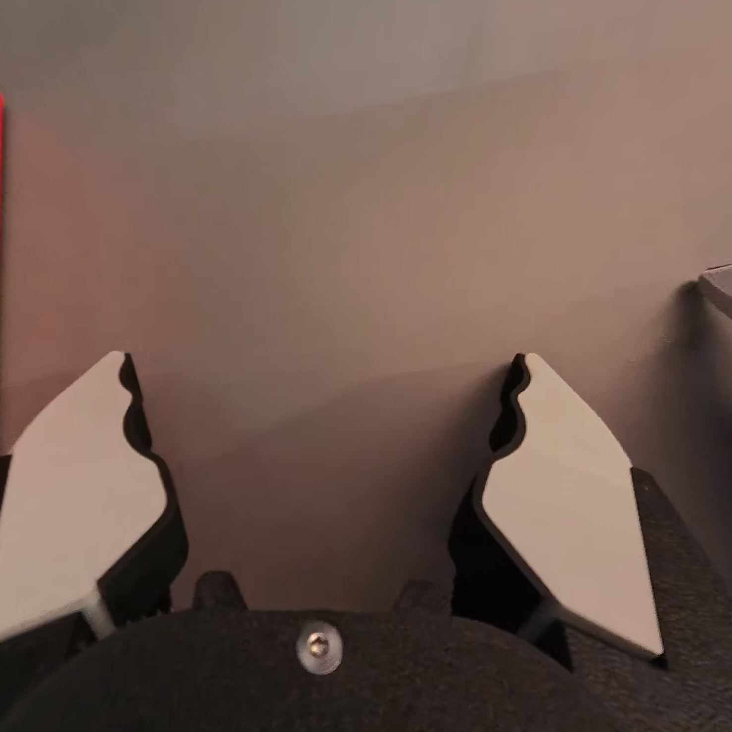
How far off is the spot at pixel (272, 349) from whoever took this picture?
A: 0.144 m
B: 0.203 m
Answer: A
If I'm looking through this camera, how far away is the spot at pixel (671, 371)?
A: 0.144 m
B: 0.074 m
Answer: A
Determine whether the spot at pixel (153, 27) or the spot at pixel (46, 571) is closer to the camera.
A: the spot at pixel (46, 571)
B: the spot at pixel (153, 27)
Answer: A
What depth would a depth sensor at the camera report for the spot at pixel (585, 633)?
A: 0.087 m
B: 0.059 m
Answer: B
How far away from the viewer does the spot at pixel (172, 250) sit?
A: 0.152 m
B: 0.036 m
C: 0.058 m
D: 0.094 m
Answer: A
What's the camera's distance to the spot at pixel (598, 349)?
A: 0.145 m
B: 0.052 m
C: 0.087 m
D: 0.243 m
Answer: A
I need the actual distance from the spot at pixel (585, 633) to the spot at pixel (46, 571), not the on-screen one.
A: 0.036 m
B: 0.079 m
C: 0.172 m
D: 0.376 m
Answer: B
